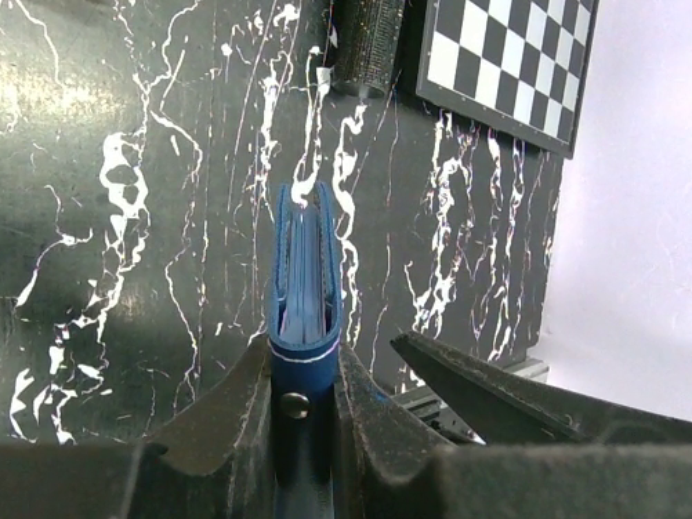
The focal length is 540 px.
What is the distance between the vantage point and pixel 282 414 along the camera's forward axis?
0.352 ft

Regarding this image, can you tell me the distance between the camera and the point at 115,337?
0.935ft

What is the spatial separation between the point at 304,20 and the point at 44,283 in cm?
22.7

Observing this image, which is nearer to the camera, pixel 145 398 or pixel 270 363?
pixel 270 363

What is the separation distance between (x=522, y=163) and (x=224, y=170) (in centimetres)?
39.3

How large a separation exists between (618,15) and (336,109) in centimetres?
46.3

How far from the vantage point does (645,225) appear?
0.65m

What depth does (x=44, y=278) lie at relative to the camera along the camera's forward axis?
0.25m

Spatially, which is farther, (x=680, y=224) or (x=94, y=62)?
(x=680, y=224)

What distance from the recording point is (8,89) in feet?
0.76

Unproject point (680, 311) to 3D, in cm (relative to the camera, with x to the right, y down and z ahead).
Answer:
(37.5, 5.9, 62.6)

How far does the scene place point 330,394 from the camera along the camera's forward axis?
108mm

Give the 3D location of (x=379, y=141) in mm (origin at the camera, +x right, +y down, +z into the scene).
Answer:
(25, -91, 426)

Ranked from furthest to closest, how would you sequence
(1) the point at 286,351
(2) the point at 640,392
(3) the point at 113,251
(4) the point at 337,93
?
(2) the point at 640,392
(4) the point at 337,93
(3) the point at 113,251
(1) the point at 286,351

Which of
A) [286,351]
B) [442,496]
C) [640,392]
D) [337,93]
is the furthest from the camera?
[640,392]

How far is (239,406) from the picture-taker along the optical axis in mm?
92

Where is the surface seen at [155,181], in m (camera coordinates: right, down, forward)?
(-0.104, -0.043, 0.291)

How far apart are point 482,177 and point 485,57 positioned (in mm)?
117

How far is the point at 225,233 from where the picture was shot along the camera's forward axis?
330 millimetres

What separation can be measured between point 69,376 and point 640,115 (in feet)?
2.14

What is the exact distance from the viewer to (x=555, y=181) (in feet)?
2.24

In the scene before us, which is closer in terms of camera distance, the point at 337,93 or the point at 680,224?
the point at 337,93

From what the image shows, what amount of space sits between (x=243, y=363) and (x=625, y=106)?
2.213 feet
